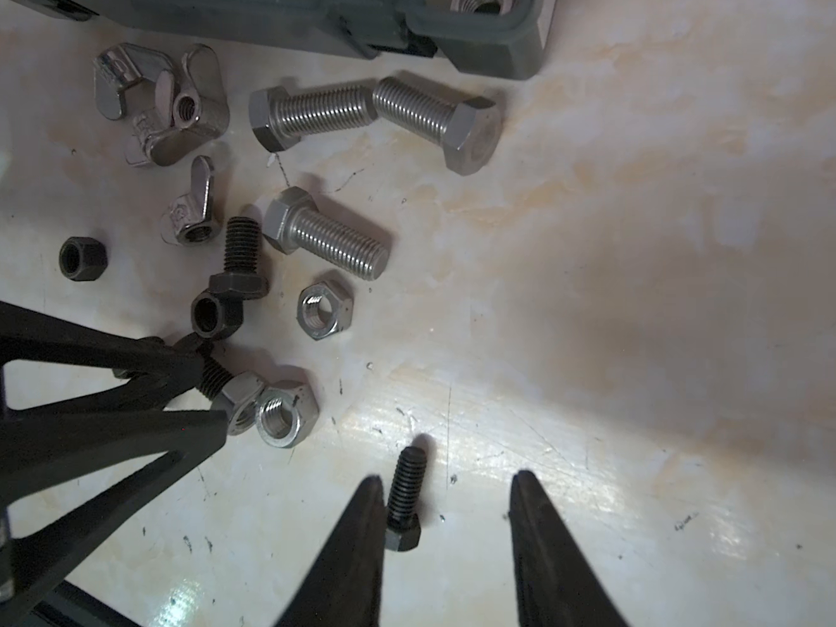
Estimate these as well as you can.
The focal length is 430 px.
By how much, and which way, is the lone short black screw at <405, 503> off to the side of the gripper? Left: 0.019 m
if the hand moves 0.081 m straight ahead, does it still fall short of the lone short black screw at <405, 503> Nope
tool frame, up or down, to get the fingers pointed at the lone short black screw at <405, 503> Down
